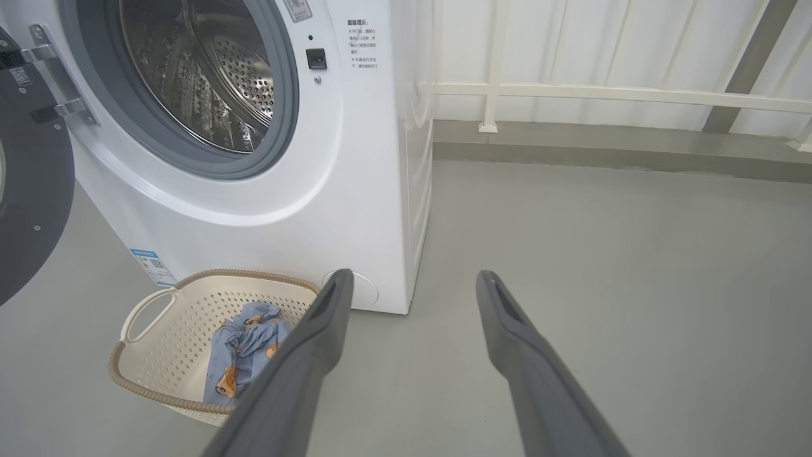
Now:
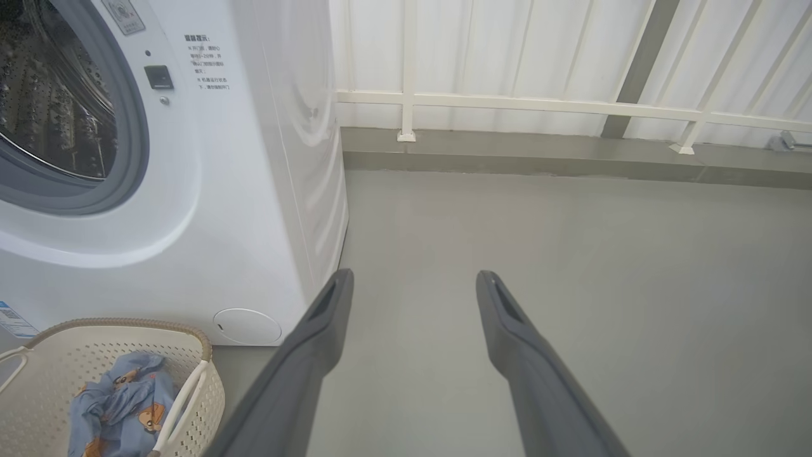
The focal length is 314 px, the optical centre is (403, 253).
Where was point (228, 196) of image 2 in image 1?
[357, 165]
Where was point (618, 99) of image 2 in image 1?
[726, 89]
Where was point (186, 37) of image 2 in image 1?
[349, 21]
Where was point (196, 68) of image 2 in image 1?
[353, 49]
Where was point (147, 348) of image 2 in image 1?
[267, 299]
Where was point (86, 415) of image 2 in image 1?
[227, 344]
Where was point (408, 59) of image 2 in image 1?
[496, 50]
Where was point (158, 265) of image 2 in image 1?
[287, 227]
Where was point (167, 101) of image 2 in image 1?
[320, 80]
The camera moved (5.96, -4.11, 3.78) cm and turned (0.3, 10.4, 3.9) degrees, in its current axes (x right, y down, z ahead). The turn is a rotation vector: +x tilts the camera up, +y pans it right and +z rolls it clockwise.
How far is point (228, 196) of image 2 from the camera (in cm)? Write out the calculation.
Same point in image 1: (357, 165)
Lens distortion: small
Corrected for the turn = (357, 165) rotated by (-0.3, -10.4, -3.9) degrees = (290, 168)
Parallax in x = 290 − 228 = 62 px
Pixels from centre = 290 − 403 = -113 px
Depth = (focal length × move right − pixels from centre × move ahead) ÷ parallax = (314 × 5.96 − (-113) × 3.78) ÷ 62 = (1871.44 − (-427.14)) ÷ 62 = 2298.58 ÷ 62 = 37.1 cm
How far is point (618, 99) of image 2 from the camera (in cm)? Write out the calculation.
Same point in image 1: (726, 89)
Lens distortion: too large to triangulate
Depth by eye ≈ 119.4 cm
